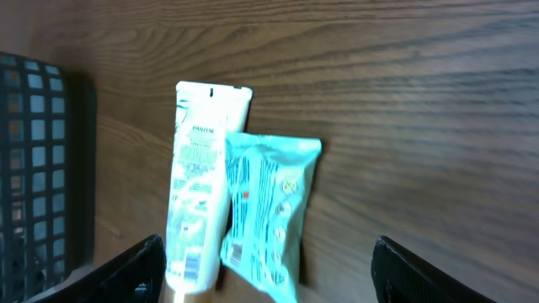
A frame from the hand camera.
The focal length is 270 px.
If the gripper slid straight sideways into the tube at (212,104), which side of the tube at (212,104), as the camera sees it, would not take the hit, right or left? left
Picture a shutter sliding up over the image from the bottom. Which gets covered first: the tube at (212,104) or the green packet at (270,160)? the green packet
